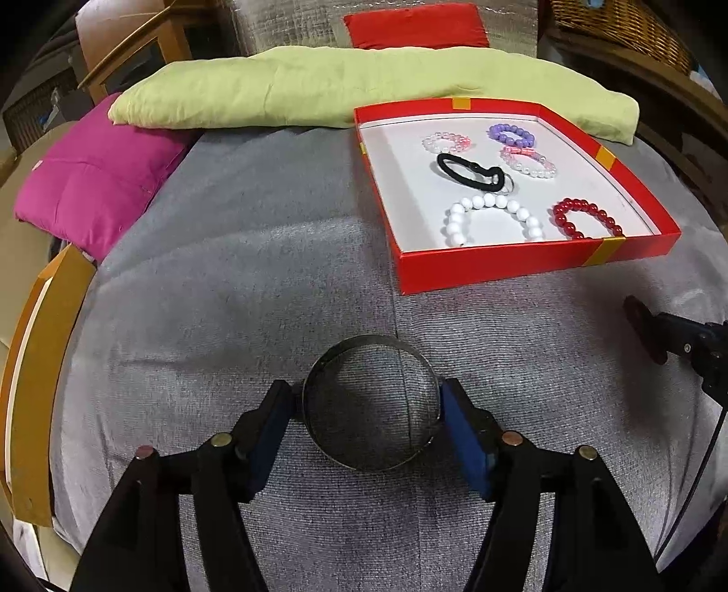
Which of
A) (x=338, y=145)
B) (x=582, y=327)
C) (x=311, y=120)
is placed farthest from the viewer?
(x=311, y=120)

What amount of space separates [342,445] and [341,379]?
0.031 meters

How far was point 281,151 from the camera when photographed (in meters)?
0.284

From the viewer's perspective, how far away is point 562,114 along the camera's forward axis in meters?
0.251

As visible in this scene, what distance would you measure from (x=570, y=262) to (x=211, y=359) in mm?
222

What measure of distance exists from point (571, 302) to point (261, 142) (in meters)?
0.385

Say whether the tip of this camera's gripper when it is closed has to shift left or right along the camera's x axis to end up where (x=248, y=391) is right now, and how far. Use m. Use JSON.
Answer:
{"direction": "left", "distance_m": 0.059}

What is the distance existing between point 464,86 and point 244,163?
307mm

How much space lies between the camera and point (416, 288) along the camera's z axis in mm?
144

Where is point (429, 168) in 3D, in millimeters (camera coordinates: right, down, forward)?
(56, -122, 210)

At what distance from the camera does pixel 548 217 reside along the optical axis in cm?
16.3

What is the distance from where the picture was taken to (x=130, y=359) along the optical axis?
153 millimetres

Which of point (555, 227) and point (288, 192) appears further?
point (288, 192)

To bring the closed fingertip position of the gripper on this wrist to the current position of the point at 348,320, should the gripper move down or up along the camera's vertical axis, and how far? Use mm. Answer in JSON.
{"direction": "up", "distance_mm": 31}

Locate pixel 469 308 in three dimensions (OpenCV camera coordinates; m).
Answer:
(0.055, -0.002, 0.139)

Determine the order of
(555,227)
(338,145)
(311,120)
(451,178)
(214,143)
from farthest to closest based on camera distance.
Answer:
(214,143)
(311,120)
(338,145)
(451,178)
(555,227)

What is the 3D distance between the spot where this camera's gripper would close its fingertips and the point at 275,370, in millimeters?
45

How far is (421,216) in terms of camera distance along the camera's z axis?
177mm

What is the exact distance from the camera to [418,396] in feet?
0.391

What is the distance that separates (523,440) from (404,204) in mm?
166

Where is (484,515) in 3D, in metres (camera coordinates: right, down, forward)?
(0.051, 0.085, 0.087)

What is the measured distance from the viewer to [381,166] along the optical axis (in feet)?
0.728

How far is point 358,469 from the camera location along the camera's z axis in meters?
0.104

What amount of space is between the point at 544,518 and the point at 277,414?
12.6 centimetres

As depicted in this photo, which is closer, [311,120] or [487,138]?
[487,138]

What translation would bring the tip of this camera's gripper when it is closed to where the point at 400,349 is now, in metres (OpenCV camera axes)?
(0.018, -0.017, 0.003)
